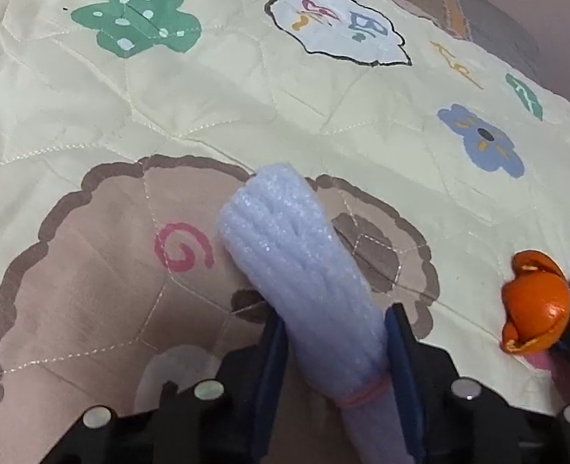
Measure the spot at (112, 304) to the spot at (284, 443), straight line.
Options: 76 mm | 167 mm
Answer: 76 mm
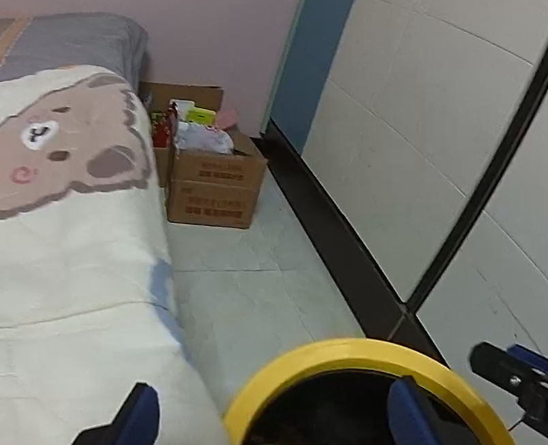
Measure the spot at (327, 118) to the spot at (144, 223), straight line.
Options: 2190 mm | 1142 mm
Answer: 1142 mm
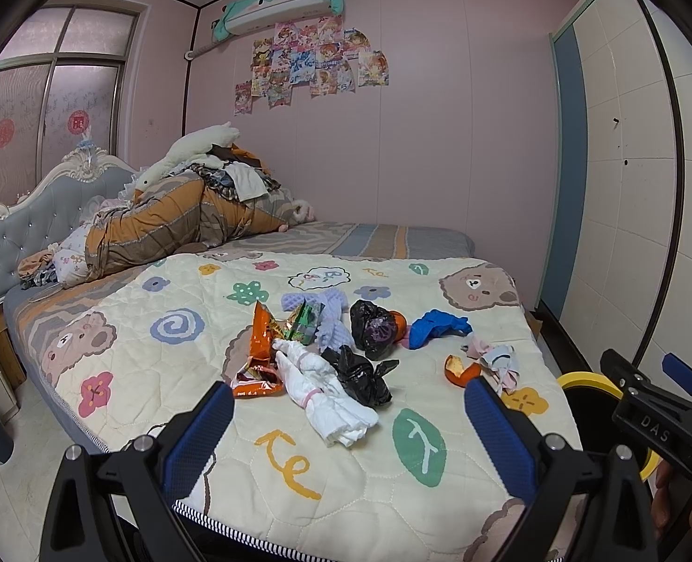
Measure the spot at (178, 243) to the spot at (394, 491), straight line.
Options: 1349 mm | 2217 mm
Answer: 1349 mm
